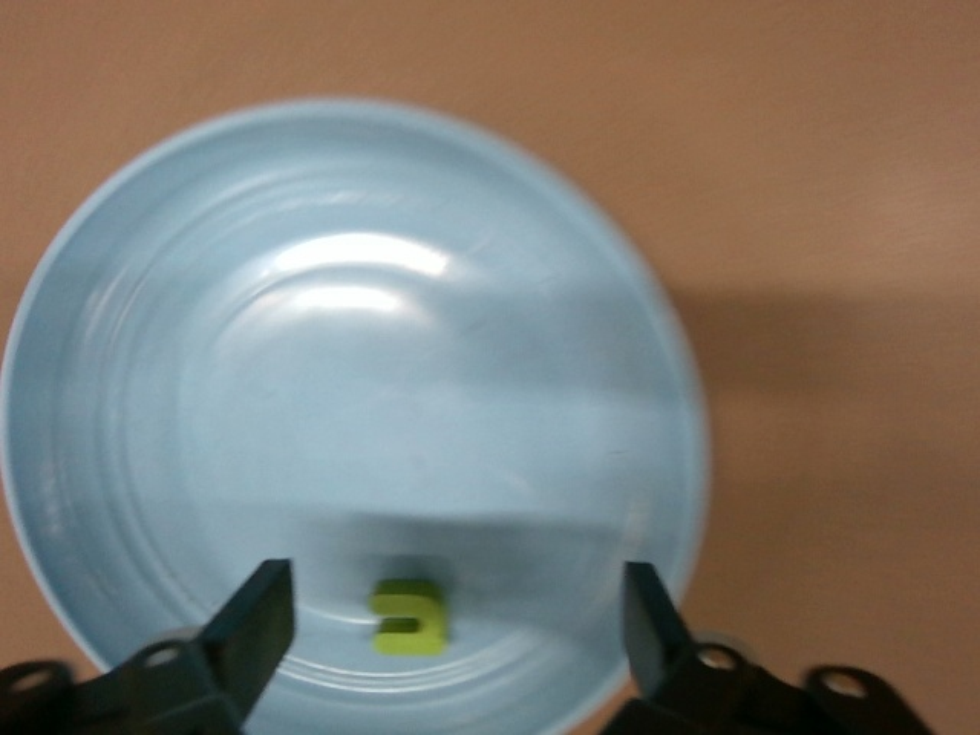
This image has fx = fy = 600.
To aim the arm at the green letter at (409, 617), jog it 1.7 centimetres to the left and 1.8 centimetres down.
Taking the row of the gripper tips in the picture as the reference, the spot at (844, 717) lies below it.
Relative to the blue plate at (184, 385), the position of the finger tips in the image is lower.
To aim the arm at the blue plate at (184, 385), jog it 8.7 centimetres to the left and 5.7 centimetres up.
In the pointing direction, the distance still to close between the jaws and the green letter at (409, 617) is 2.3 centimetres.
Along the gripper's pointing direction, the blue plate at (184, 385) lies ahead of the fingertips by 2.5 centimetres.
